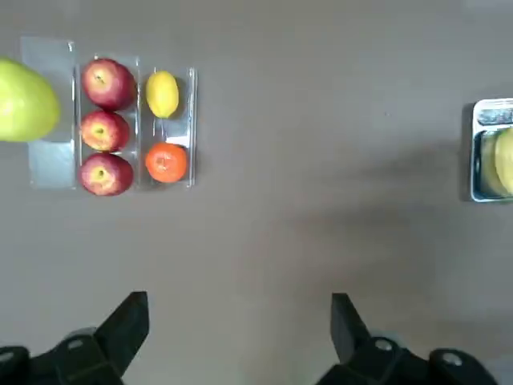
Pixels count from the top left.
The displacement from the fingertips to the larger yellow-green fruit at pixel <29, 102> in the end-effector frame is 31.0 centimeters left, 14.5 centimeters up and 28.1 centimeters forward.
